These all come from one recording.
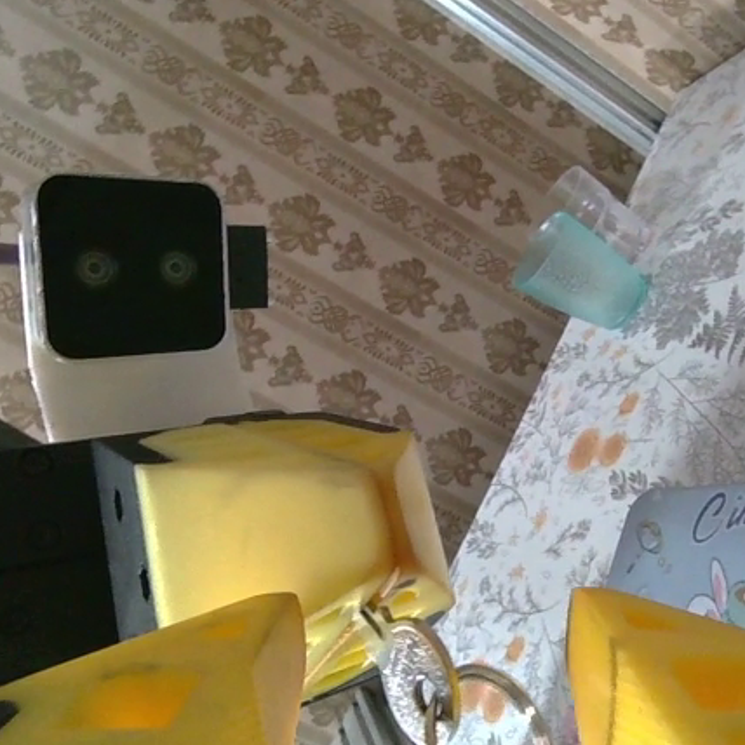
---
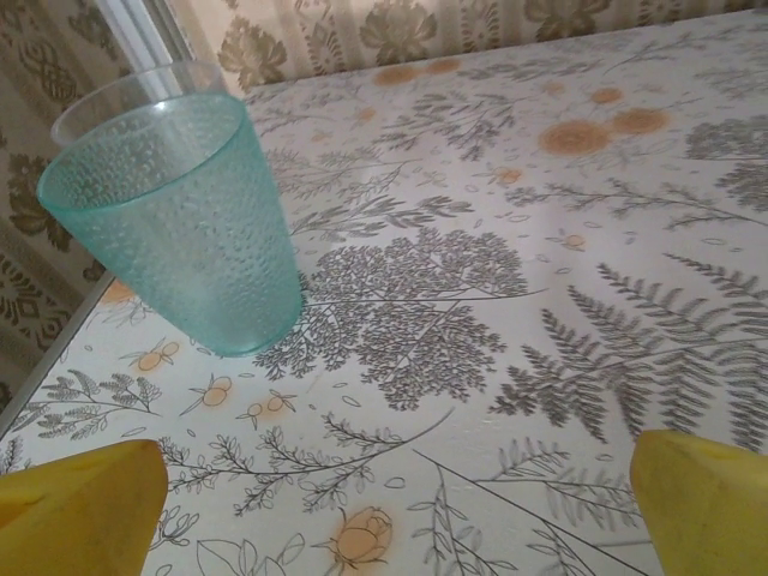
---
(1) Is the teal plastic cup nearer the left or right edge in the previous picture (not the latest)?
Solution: right
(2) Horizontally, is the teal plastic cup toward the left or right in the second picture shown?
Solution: left
